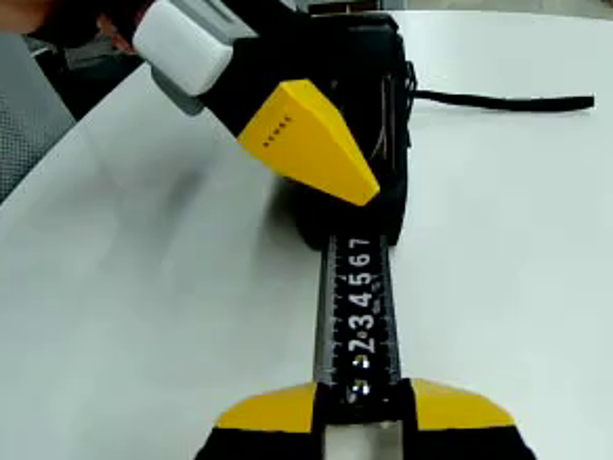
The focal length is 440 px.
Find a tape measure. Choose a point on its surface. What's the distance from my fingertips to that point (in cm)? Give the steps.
Where the fingertips would meet: pixel (384, 377), depth ≈ 12.5 cm
Tape measure: pixel (355, 322), depth ≈ 14.0 cm
Ahead = object depth - fingertip depth = 14.0 - 12.5 = 1.5 cm
Right of the fingertips ≈ -0.9 cm
Down from the fingertips ≈ -1.3 cm
Straight-line distance = √(ahead² + right² + down²) = √(1.5² + (-0.9)² + (-1.3)²) = 2.2 cm
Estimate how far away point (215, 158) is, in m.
0.256
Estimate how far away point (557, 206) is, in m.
0.208
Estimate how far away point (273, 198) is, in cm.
22.2
